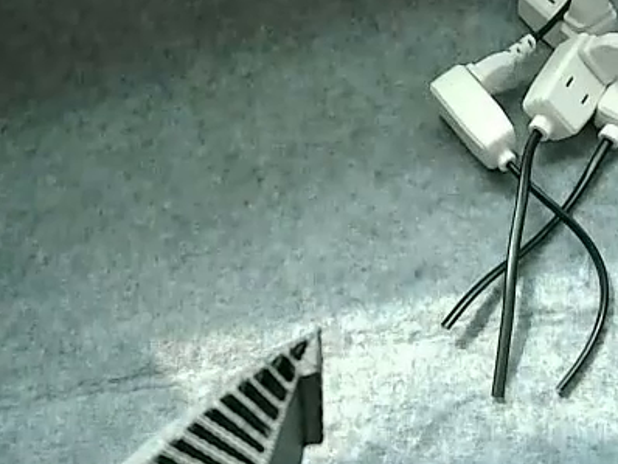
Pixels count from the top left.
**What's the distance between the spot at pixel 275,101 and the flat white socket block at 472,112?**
roughly 11.7 centimeters

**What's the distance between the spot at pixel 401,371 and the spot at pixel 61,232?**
roughly 20.3 centimeters

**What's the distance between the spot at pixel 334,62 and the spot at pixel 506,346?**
roughly 19.3 centimeters

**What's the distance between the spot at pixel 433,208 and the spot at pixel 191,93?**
roughly 16.2 centimeters

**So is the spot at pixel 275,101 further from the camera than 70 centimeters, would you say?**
no

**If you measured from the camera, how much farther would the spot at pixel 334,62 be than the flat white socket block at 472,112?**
By about 6.4 centimeters.

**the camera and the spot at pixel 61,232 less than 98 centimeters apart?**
yes

